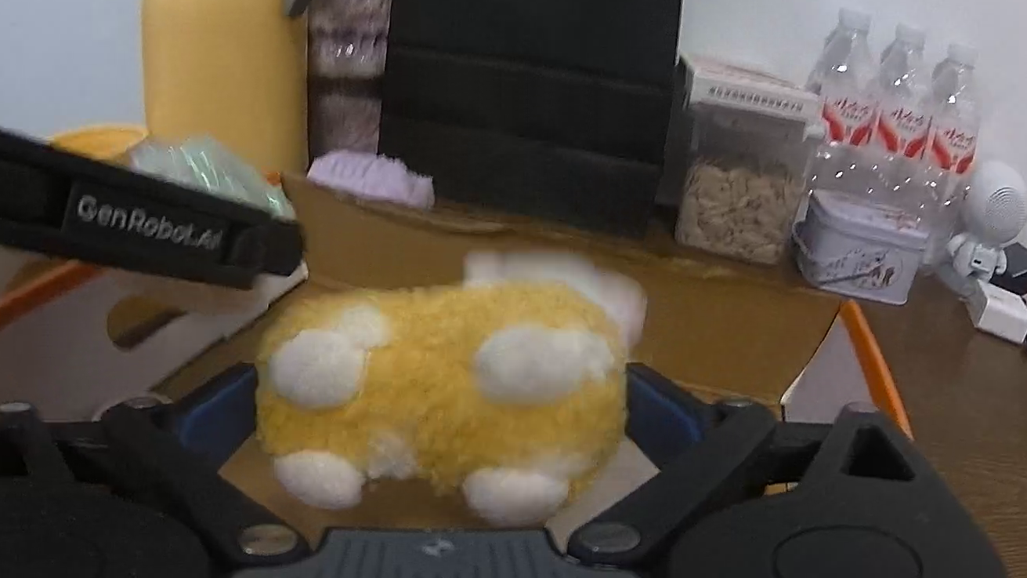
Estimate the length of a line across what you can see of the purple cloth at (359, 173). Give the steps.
True size ≈ 8.9 cm
Opposite edges: (313, 164), (433, 188)
Apparent size = √((433 - 313)² + (188 - 164)²) = 122 px
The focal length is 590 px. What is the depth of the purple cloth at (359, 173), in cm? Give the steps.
Distance from the camera = focal length · true size / apparent size = 590 · 8.9 / 122 = 43.0 cm
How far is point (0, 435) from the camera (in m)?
0.067
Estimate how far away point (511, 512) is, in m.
0.110
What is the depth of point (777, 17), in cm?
45.8
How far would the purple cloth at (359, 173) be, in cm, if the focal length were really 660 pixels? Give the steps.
Distance from the camera = focal length · true size / apparent size = 660 · 8.9 / 122 = 48.1 cm
